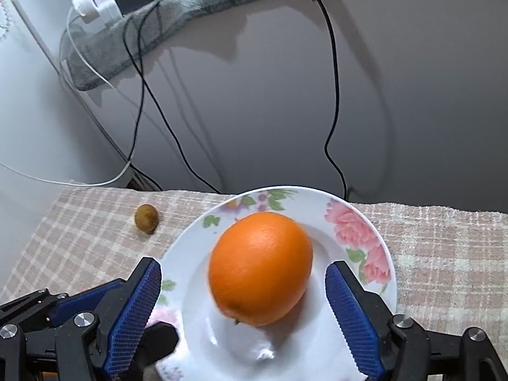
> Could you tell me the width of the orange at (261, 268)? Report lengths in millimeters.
63
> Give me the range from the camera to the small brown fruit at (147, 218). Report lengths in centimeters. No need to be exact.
29
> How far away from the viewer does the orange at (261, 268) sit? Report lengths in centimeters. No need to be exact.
15
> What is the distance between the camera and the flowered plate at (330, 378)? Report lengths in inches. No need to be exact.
5
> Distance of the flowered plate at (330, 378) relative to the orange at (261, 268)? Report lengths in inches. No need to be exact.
3
